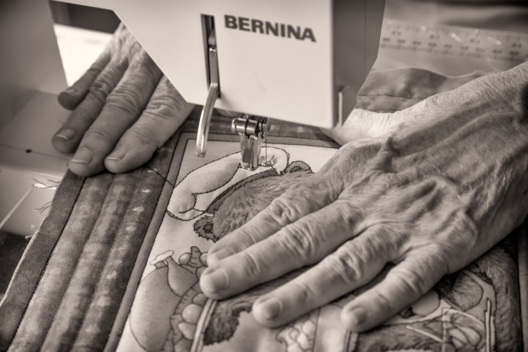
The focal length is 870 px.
From where this photo was taken, how far away is the presser foot, in m? Answer: 0.514 metres
Give me the depth of the spot at 389,219. (Unit: m) Answer: 0.530 metres
in the picture how much farther away the spot at 31,3 is than the spot at 189,36
(Unit: m) Answer: 0.177 metres
Measure how far the presser foot near 252,140 and the spot at 189,36 are from each other. (Unit: m) Answer: 0.074 metres
